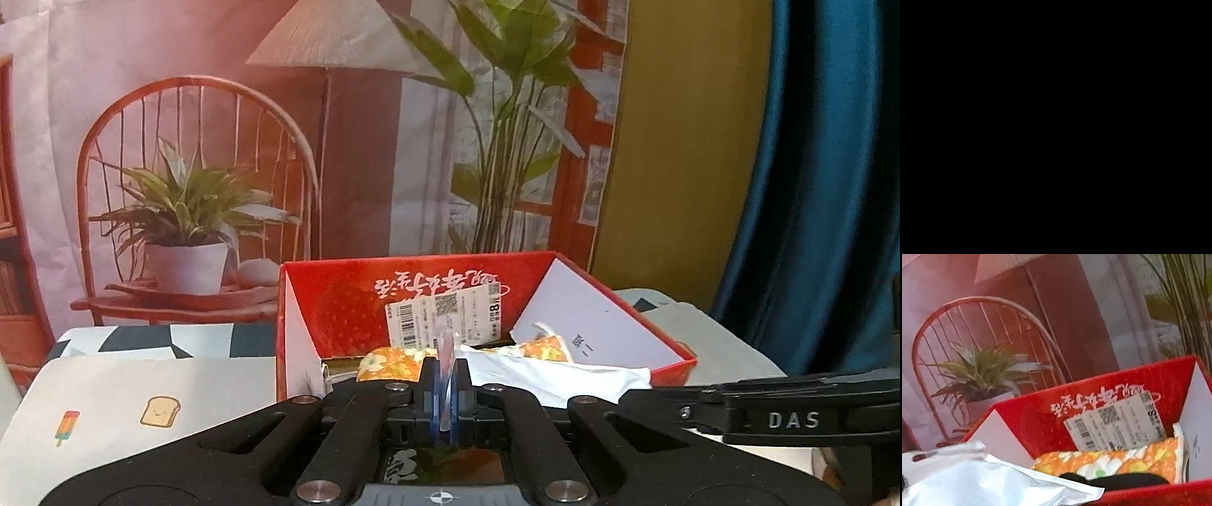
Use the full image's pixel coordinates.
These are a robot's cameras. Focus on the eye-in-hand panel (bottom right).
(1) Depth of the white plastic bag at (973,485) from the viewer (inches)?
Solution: roughly 6.4 in
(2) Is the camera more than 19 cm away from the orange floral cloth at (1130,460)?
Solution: yes
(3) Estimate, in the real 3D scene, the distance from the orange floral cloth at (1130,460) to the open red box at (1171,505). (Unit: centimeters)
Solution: roughly 14.6 cm
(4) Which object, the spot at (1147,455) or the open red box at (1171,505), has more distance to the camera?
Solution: the spot at (1147,455)
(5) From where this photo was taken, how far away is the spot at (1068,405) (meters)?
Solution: roughly 0.429 m
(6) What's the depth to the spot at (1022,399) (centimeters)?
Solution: roughly 44.7 cm
